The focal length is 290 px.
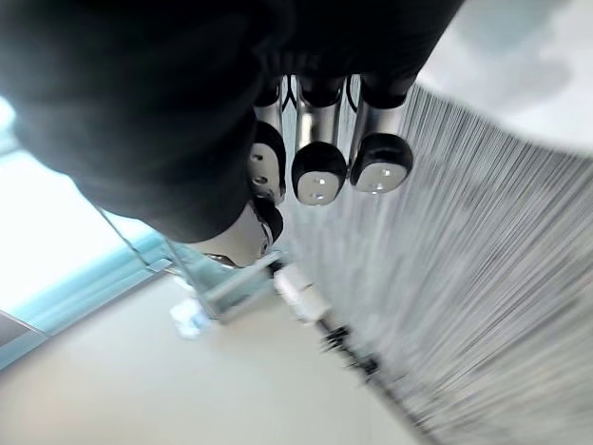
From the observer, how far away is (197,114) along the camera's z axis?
54mm

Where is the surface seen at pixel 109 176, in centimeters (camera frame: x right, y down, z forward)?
(-3.8, -0.9, 5.7)

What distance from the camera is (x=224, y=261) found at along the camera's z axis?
0.112 meters

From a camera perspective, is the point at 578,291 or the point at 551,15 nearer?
the point at 551,15

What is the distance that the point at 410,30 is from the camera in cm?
6.7

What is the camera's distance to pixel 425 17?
65 millimetres

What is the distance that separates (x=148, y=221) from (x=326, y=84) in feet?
0.245

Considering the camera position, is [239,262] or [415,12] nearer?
[415,12]

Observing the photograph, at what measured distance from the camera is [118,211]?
0.071 meters

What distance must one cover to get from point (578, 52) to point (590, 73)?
0.40 inches

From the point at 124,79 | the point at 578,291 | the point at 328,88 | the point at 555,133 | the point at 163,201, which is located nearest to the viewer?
the point at 124,79

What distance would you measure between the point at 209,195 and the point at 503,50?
158mm

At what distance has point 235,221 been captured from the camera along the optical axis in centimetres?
9.5

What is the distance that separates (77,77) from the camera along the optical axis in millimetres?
43

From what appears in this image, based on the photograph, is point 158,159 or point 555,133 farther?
point 555,133

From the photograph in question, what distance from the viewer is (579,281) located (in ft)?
0.654

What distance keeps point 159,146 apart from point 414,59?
6.6cm

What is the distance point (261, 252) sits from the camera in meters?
0.124

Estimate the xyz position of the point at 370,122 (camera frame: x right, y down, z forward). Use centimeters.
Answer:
(2.6, -3.6, 10.6)

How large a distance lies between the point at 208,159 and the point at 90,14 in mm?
31

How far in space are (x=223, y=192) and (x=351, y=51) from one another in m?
0.047

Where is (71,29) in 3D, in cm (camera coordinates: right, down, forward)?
(-3.0, -2.6, 3.8)

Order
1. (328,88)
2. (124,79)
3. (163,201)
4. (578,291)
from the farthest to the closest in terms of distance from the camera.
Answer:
(578,291), (328,88), (163,201), (124,79)
